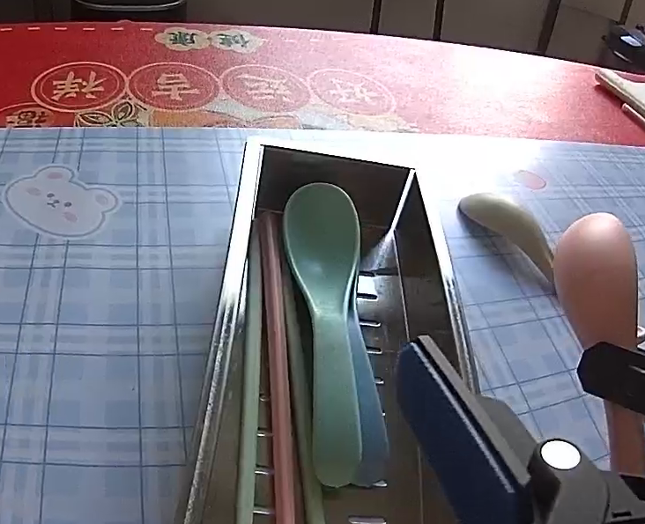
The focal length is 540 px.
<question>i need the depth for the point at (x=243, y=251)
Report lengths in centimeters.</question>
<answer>approximately 21 cm</answer>
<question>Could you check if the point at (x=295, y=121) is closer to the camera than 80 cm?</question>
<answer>yes</answer>
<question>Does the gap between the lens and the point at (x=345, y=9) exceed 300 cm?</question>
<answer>no</answer>
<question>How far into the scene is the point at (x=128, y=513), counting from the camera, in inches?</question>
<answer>approximately 6 in</answer>
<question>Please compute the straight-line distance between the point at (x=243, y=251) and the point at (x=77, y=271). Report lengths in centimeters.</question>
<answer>approximately 9 cm</answer>
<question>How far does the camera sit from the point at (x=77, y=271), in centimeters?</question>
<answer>approximately 23 cm</answer>
